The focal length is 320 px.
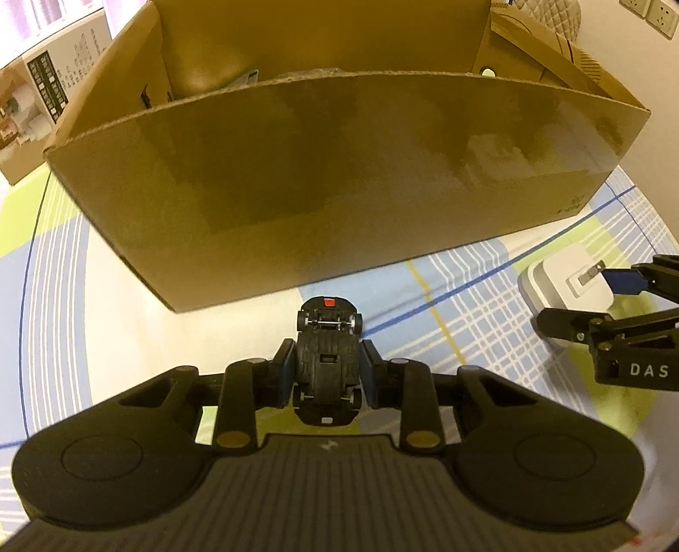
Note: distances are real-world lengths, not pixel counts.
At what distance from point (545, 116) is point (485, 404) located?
12.0cm

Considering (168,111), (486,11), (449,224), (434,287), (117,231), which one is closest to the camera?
(168,111)

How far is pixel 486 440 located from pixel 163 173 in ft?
0.365

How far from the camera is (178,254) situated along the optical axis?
12.3 centimetres

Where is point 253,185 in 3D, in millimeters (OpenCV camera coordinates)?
(-29, -30, 103)

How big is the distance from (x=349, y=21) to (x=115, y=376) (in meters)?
0.327

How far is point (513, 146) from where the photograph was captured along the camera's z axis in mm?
122

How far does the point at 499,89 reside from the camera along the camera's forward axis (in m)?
0.090

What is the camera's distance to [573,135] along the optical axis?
12.4 cm

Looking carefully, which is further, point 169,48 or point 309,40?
point 309,40

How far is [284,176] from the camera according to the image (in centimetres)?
10.4

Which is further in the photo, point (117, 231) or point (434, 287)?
point (434, 287)

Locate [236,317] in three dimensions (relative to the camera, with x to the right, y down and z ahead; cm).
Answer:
(-5.7, 2.3, 17.3)

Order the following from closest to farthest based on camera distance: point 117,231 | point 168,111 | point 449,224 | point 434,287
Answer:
point 168,111 → point 117,231 → point 449,224 → point 434,287

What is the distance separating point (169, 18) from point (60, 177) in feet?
0.671

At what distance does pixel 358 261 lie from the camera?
0.178 metres

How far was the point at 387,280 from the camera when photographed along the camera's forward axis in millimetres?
191

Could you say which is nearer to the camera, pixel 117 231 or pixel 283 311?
pixel 117 231

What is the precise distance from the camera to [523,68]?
0.226 m

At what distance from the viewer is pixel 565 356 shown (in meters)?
0.174

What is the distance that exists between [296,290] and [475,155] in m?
0.118

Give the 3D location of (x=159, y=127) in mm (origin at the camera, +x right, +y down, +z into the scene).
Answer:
(-48, -40, 71)

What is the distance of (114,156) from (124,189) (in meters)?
0.014
